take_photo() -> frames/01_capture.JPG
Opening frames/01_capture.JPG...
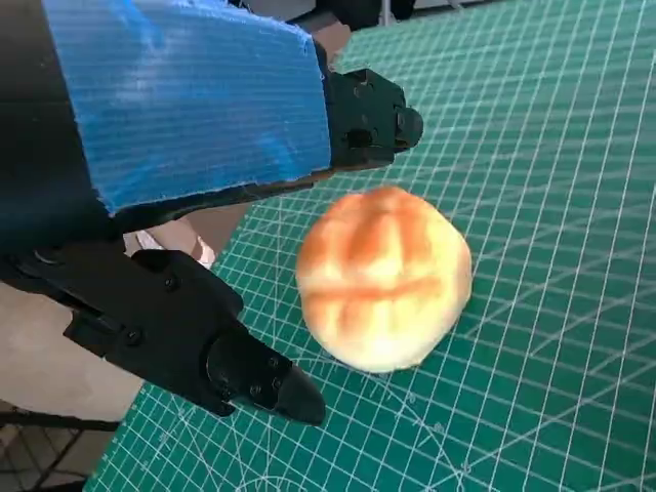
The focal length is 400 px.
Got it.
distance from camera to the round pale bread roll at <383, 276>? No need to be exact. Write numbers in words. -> Six inches
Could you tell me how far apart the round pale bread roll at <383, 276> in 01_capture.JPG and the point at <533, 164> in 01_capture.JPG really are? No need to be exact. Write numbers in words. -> Four inches
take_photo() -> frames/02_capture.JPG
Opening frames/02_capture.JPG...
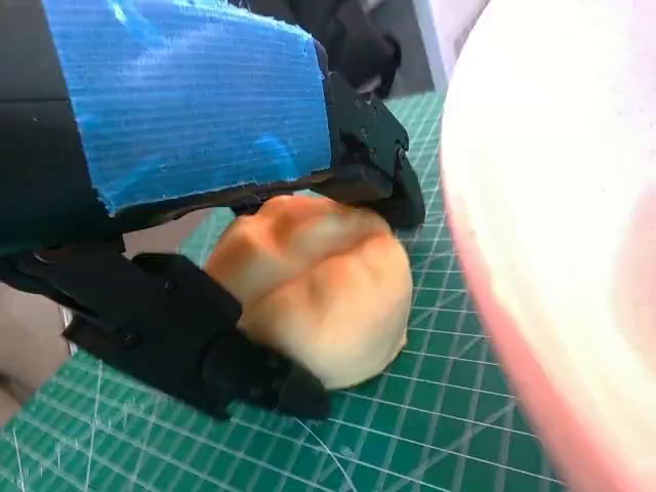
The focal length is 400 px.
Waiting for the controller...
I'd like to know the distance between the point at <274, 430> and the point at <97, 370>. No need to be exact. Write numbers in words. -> Five inches
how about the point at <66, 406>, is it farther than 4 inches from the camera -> Yes
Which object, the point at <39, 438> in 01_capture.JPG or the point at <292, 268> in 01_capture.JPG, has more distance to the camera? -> The point at <39, 438> in 01_capture.JPG
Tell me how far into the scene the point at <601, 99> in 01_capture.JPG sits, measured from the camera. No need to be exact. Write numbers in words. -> Eight inches
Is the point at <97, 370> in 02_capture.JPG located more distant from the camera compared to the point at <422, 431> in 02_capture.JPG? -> Yes
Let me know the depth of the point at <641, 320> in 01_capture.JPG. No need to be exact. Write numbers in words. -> Six inches
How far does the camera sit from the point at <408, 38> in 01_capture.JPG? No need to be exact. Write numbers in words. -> Twelve inches
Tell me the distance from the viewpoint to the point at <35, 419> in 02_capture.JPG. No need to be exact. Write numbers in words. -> Seven inches
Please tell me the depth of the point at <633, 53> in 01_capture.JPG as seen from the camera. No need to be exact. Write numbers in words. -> Eight inches
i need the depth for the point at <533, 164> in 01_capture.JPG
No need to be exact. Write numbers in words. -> Eight inches
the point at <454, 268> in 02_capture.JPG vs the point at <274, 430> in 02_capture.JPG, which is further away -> The point at <454, 268> in 02_capture.JPG
